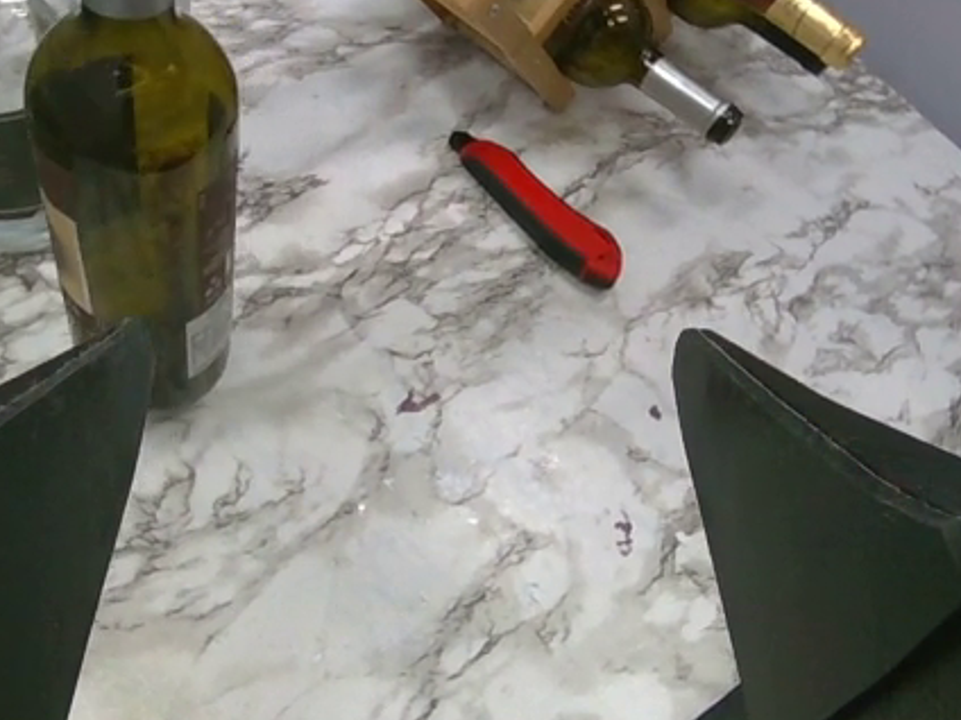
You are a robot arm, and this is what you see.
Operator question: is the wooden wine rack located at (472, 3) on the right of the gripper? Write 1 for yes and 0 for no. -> 1
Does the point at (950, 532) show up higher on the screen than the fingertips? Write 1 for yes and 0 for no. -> 0.
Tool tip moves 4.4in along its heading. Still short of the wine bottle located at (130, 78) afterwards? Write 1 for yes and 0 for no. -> 1
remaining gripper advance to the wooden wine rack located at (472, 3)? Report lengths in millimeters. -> 323mm along the approach axis.
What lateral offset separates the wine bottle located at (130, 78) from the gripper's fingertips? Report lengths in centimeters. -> Probably 9.8cm left.
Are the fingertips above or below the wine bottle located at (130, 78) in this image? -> The fingertips appear below the wine bottle located at (130, 78) in the image.
